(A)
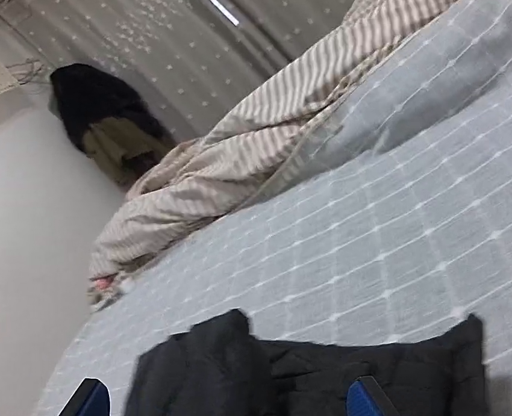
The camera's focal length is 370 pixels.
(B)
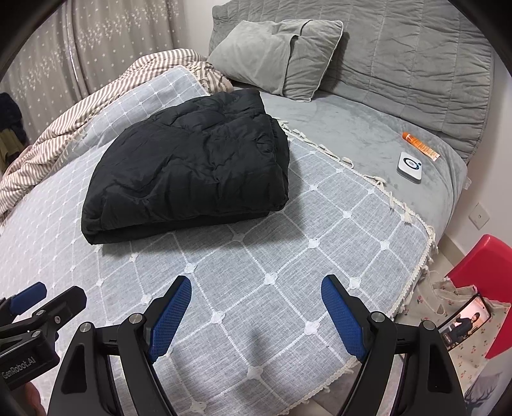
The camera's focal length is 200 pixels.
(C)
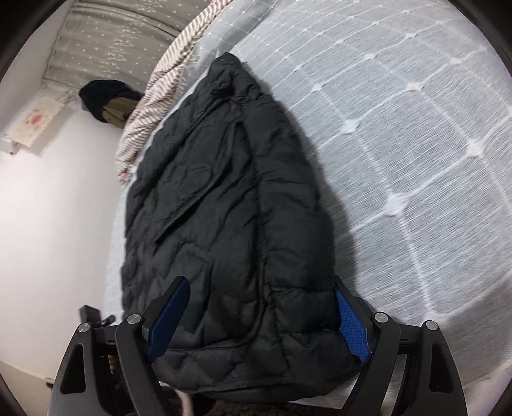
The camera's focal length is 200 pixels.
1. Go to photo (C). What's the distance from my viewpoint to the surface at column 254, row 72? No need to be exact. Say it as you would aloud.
Twenty-eight centimetres.
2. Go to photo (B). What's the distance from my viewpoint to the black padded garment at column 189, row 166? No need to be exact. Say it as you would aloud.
Twenty-one centimetres.
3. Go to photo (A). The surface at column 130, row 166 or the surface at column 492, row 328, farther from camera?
The surface at column 130, row 166.
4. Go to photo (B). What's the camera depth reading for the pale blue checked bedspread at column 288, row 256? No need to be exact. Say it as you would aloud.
Twenty-five centimetres.
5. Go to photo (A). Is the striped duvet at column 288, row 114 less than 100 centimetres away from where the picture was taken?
Yep.
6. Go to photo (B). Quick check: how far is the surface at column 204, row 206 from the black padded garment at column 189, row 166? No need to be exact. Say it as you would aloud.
Five centimetres.
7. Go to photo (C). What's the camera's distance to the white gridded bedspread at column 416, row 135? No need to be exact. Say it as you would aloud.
Nine centimetres.
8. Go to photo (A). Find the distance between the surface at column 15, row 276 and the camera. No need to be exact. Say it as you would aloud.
One hundred forty-three centimetres.
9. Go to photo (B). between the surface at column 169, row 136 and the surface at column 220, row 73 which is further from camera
The surface at column 220, row 73.
